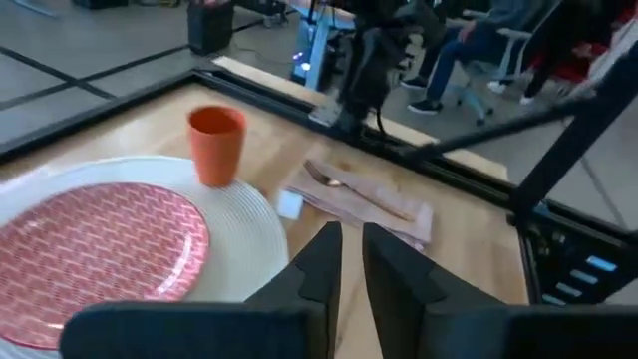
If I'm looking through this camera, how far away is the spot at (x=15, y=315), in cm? 28.7 cm from the camera.
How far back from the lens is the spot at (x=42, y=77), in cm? 224.0 cm, roughly.
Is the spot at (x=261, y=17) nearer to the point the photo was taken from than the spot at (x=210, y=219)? No.
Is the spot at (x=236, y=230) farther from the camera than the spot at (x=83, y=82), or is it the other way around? I'd go with the spot at (x=83, y=82).
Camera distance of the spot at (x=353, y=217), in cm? The spot at (x=353, y=217) sits about 51.8 cm away.
